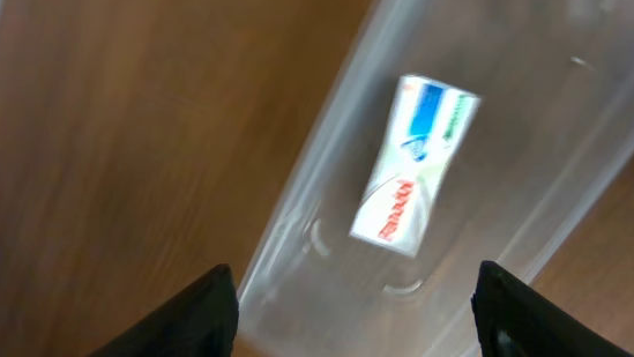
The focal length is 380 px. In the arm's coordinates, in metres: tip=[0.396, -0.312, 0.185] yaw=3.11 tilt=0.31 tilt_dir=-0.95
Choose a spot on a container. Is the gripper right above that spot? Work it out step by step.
Container: at (569, 28)
Spot straight below the gripper: (404, 151)
Gap right in the image ≈ 0.104 m
Gap up in the image ≈ 0.081 m
Image right, in the arm's axes = (cos(yaw), sin(yaw)) = (cos(3.11), sin(3.11)) = (-1.000, 0.032)
Image up, in the arm's axes = (-sin(yaw), cos(yaw)) = (-0.032, -1.000)
Move = gap right × image right + gap up × image up = 0.104 × (-1.000, 0.032) + 0.081 × (-0.032, -1.000) = (-0.107, -0.078) m
Target = tip + move = (0.396, -0.312) + (-0.107, -0.078) = (0.289, -0.390) m
Distance to move = √((-0.107)² + (-0.078)²) = 0.132 m
Lined up (within 0.02 m)? 0.132 ≥ 0.02, so no
